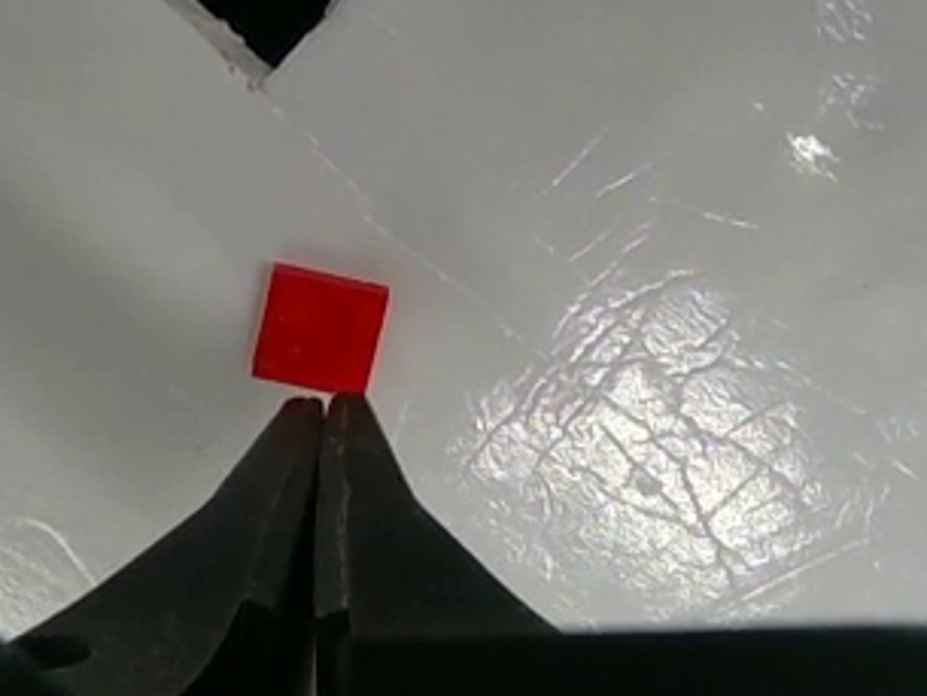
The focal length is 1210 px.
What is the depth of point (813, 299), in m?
0.163
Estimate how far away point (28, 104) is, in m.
0.158
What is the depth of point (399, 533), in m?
0.098
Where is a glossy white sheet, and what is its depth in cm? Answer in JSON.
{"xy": [822, 135], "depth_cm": 15.6}
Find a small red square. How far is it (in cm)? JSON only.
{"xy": [320, 326], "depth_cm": 16.6}
